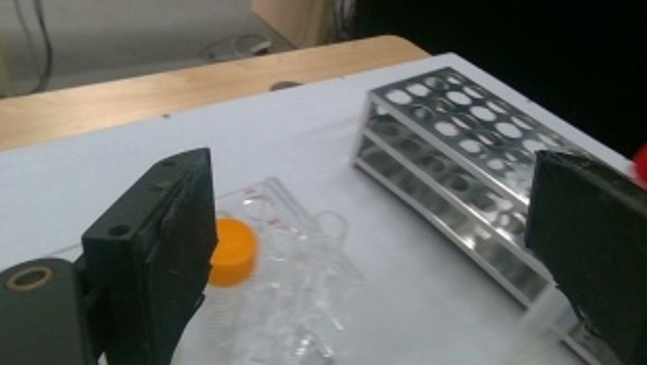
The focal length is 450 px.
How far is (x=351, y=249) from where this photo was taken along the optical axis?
0.316 metres

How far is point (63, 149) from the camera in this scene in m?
0.337

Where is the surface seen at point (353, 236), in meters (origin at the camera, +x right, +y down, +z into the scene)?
(0.022, 0.039, 0.325)

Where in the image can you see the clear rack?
[280, 336]

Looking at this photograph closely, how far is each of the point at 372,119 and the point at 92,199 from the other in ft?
0.686

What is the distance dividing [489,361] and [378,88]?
0.200 metres

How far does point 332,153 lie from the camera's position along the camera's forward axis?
393 mm

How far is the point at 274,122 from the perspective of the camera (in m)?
0.411

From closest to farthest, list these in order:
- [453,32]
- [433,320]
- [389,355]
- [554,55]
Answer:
1. [389,355]
2. [433,320]
3. [554,55]
4. [453,32]

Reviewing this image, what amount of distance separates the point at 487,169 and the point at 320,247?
132 millimetres

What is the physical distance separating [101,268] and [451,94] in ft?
1.080

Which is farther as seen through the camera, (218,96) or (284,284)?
(218,96)

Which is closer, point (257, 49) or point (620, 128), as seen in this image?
point (620, 128)

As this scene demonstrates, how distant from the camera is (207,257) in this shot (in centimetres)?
9.2

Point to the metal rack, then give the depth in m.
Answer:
(451,144), 0.301 m

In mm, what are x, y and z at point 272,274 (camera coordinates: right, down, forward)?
(-23, 40, 202)

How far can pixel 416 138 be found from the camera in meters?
0.333

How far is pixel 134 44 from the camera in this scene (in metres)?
1.834

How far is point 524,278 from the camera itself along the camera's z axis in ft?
0.960
